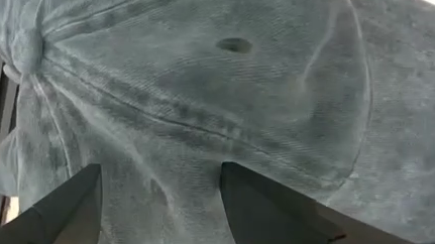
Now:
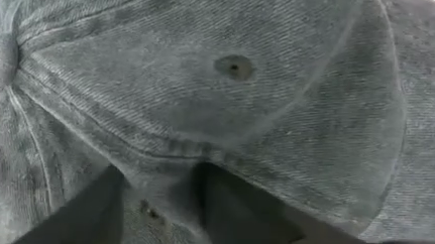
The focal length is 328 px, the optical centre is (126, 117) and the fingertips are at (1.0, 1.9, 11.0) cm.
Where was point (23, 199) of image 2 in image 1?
[47, 176]
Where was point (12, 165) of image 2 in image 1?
[36, 147]
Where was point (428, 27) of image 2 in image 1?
[390, 13]
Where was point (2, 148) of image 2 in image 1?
[27, 132]
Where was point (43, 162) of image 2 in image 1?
[64, 143]
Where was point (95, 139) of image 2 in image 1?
[111, 113]
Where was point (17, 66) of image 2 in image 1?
[42, 55]
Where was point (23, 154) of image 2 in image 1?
[46, 136]
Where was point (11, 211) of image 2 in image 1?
[37, 187]
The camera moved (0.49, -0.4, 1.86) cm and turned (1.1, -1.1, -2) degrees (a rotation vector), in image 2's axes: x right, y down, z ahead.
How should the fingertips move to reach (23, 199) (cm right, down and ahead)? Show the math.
Same point in image 1: (47, 176)
Lens distortion: small
Corrected for the turn = (47, 176) rotated by (-1.1, 1.1, 2) degrees = (51, 180)
Shift in x = 51 - 23 = 28 px
Pixels from centre = 51 - 126 = -75 px
Depth = (focal length * move right - pixels from centre * move ahead) / shift = (328 * 0.49 - (-75) * 1.86) / 28 = (160.72 - (-139.5)) / 28 = 300.22 / 28 = 10.7 cm
Right of the camera = (x - centre x) * depth / focal length = (23 - 126) * 10.7 / 328 = -3.4 cm
Down from the camera = (y - centre y) * depth / focal length = (199 - 117) * 10.7 / 328 = 2.7 cm
From the fingertips = (right, down, depth) - fingertips = (-3.4, 2.7, 10.7) - (1.0, 1.9, 11.0) = (-4.4, 0.8, -0.3) cm
Would the fingertips close on that exact spot? maybe
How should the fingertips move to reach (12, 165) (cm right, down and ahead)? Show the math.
Same point in image 1: (36, 147)
Lens distortion: small
Corrected for the turn = (36, 147) rotated by (-1.1, 1.1, 2) degrees = (41, 150)
Shift in x = 41 - 12 = 29 px
Pixels from centre = 41 - 126 = -85 px
Depth = (focal length * move right - pixels from centre * move ahead) / shift = (328 * 0.49 - (-85) * 1.86) / 29 = (160.72 - (-158.1)) / 29 = 318.82 / 29 = 11.0 cm
Right of the camera = (x - centre x) * depth / focal length = (12 - 126) * 11.0 / 328 = -3.8 cm
Down from the camera = (y - centre y) * depth / focal length = (165 - 117) * 11.0 / 328 = 1.6 cm
From the fingertips = (right, down, depth) - fingertips = (-3.8, 1.6, 11.0) - (1.0, 1.9, 11.0) = (-4.8, -0.3, 0.0) cm
Would the fingertips close on that exact spot? maybe
